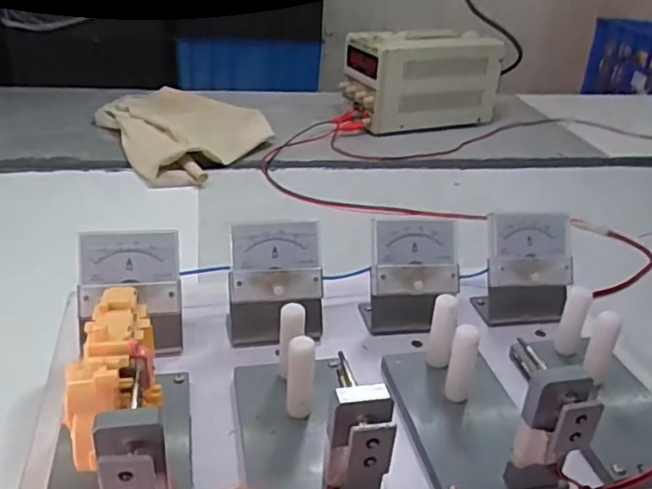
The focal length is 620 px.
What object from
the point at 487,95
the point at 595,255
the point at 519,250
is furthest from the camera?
the point at 487,95

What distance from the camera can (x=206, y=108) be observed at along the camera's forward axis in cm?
111.3

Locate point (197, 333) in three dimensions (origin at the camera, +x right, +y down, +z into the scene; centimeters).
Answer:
(-9.1, 6.3, 43.6)

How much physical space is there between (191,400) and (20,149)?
2.348 ft

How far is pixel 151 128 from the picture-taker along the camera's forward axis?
966 mm

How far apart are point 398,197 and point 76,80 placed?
62.38 inches

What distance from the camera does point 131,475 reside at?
239 mm

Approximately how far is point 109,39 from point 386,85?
138.6cm

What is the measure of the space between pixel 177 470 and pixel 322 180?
64.2 cm

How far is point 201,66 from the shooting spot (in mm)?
2165

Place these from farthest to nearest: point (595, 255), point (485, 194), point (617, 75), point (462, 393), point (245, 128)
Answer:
1. point (617, 75)
2. point (245, 128)
3. point (485, 194)
4. point (595, 255)
5. point (462, 393)

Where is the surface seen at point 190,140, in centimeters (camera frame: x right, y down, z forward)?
(-20.0, -15.3, 91.1)

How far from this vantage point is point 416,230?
454 millimetres

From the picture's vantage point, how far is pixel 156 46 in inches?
83.74

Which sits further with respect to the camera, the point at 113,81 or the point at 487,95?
the point at 113,81

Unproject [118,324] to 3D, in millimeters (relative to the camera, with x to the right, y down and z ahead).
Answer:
(-105, 41, 311)

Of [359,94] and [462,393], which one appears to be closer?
[462,393]

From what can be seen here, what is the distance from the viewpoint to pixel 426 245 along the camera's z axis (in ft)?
1.492

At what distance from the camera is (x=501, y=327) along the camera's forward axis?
0.466 metres

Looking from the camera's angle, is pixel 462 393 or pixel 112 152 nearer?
pixel 462 393

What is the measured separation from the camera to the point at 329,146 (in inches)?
39.53

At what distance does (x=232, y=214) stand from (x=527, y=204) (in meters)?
0.436

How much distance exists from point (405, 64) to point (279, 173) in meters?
0.305
